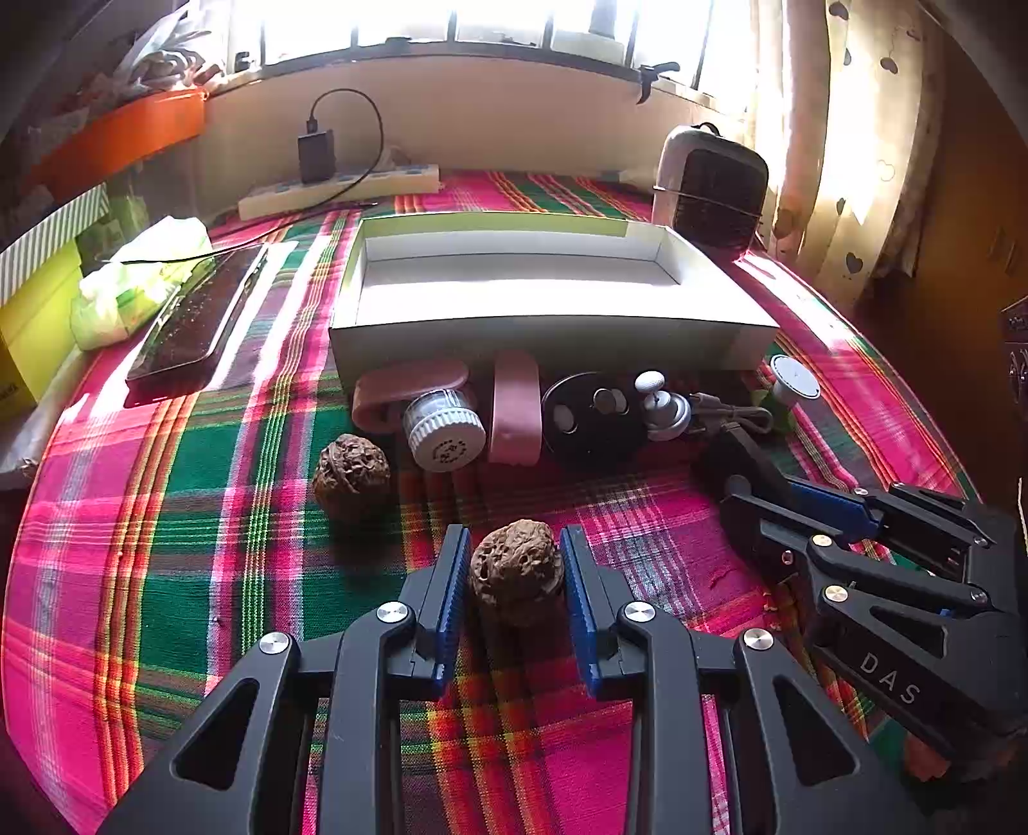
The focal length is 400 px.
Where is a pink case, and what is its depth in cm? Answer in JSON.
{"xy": [515, 411], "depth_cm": 14.2}
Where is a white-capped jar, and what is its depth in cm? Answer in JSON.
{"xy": [444, 428], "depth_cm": 13.0}
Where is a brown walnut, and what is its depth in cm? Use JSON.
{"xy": [515, 571], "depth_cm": 9.7}
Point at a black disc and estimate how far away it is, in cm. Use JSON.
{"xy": [592, 418], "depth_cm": 15.0}
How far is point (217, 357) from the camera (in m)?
0.175
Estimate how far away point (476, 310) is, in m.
0.218
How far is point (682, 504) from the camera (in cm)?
14.8
